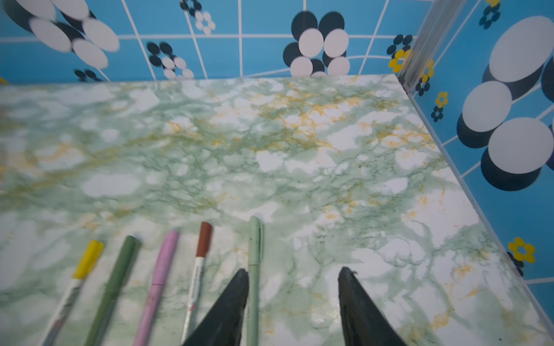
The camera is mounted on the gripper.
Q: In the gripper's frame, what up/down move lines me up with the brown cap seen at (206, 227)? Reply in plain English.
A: The up/down move of the end effector in its own frame that lines it up with the brown cap seen at (206, 227) is 92 mm down.
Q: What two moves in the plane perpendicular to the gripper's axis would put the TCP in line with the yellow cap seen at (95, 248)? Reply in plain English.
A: It's 244 mm left and 104 mm down in the gripper's frame.
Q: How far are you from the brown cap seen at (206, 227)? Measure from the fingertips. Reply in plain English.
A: roughly 195 mm
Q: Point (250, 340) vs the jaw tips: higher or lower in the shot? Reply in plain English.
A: In the shot, point (250, 340) appears lower than the jaw tips.
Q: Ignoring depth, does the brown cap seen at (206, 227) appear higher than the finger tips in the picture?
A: Yes.
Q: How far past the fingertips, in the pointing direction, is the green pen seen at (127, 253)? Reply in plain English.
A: 107 mm.
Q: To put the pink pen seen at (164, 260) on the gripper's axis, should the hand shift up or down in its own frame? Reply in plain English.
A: To aim directly at the pink pen seen at (164, 260), the end effector must shift, in its own frame, down.
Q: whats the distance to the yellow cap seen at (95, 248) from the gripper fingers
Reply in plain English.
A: About 289 mm.
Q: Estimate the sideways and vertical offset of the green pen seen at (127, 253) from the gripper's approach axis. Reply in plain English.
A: To center the green pen seen at (127, 253) on the tool axis, the gripper moves 200 mm left and 105 mm down.
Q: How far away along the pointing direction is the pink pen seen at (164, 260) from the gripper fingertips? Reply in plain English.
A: About 100 mm, forward only.
